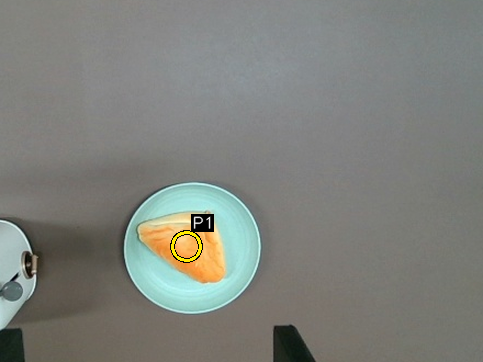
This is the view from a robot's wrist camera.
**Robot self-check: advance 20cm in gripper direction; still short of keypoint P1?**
Yes.

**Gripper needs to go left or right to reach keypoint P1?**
Right.

